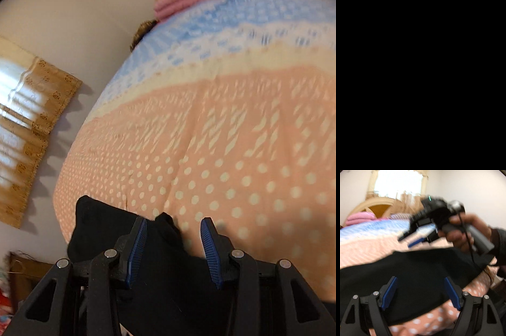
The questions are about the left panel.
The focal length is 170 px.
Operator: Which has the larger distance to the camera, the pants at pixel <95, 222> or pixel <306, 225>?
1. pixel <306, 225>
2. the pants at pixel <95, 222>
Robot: 2.
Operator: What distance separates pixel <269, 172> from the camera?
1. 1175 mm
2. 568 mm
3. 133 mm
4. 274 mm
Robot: 3.
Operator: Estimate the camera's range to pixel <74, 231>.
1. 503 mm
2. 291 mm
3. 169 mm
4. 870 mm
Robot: 2.
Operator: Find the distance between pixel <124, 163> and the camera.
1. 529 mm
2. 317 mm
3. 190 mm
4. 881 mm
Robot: 2.
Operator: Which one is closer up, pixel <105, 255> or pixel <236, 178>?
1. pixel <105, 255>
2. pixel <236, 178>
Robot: 1.
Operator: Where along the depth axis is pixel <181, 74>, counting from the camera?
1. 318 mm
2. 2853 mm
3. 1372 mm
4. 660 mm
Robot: 1.
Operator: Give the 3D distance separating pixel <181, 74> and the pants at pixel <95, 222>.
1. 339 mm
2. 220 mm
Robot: 1.
